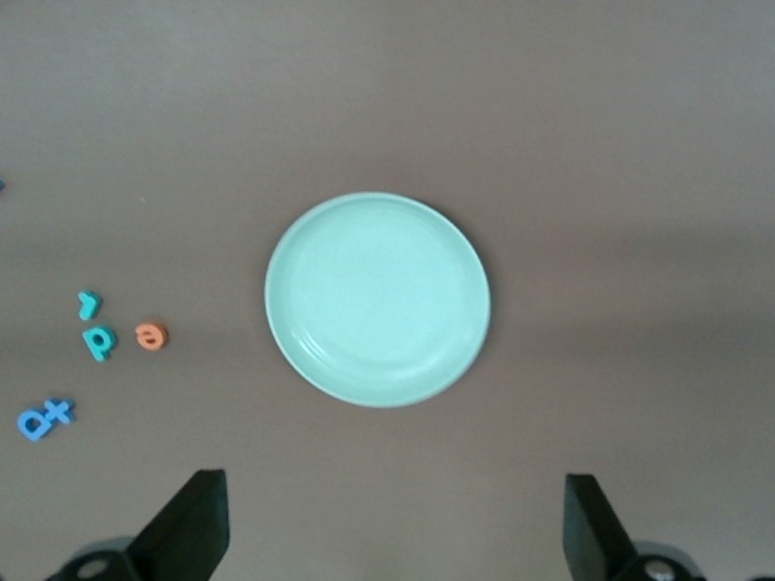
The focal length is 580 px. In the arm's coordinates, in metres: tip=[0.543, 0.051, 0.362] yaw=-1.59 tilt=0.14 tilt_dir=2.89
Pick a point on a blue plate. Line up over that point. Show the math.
Blue plate: pixel (378, 304)
Where the gripper would land: (436, 244)
Gap right in the image ≈ -0.053 m
Gap up in the image ≈ -0.057 m
Image right, in the arm's axes = (cos(yaw), sin(yaw)) = (cos(-1.59), sin(-1.59)) = (-0.019, -1.000)
Image up, in the arm's axes = (-sin(yaw), cos(yaw)) = (1.000, -0.019)
Move = gap right · image right + gap up · image up = -0.053 · (-0.019, -1.000) + (-0.057) · (1.000, -0.019) = (-0.056, 0.054) m
Goal = tip + move = (0.543, 0.051) + (-0.056, 0.054) = (0.487, 0.105) m
Length of the move = √((-0.056)² + 0.054²) = 0.078 m
Lined up to begin with (within 0.02 m)? 0.078 ≥ 0.02, so no
